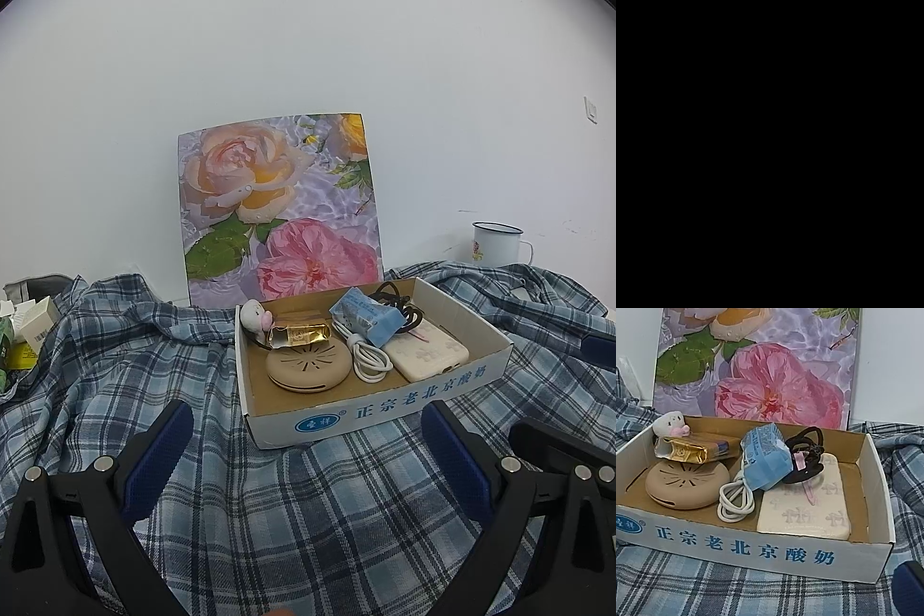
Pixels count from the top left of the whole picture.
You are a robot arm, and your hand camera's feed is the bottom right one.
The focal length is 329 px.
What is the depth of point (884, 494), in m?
0.24
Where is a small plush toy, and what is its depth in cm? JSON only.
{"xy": [673, 426], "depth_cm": 35.1}
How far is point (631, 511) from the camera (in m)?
0.22
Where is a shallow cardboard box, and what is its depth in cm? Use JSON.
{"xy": [748, 543], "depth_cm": 21.2}
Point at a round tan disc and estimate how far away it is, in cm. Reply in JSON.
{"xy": [687, 484], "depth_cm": 29.6}
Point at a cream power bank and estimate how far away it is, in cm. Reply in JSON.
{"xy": [806, 511], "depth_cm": 26.3}
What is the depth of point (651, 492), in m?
0.29
